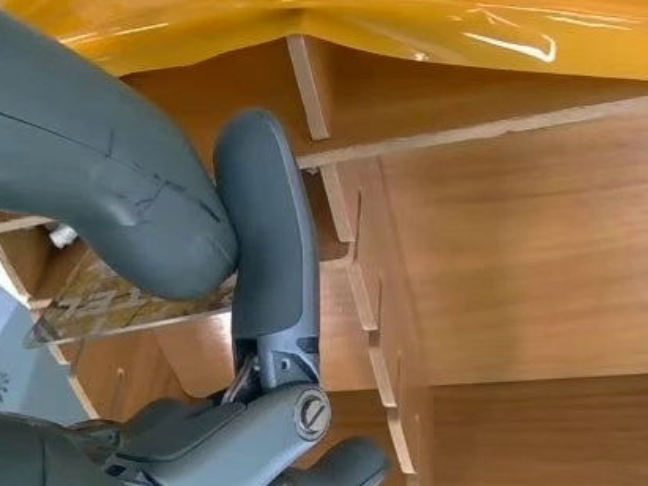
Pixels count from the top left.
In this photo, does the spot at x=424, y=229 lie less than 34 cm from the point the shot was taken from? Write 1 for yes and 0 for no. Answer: 1
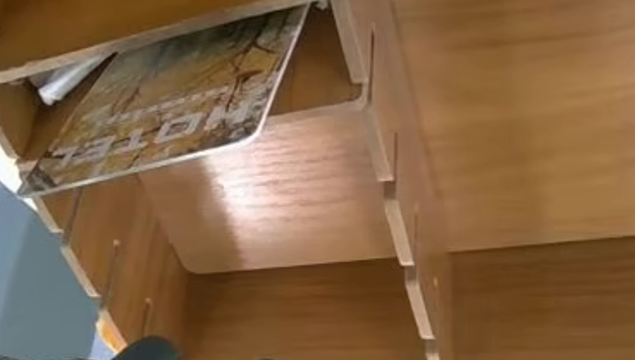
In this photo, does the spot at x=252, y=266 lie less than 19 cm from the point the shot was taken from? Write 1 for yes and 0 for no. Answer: 0
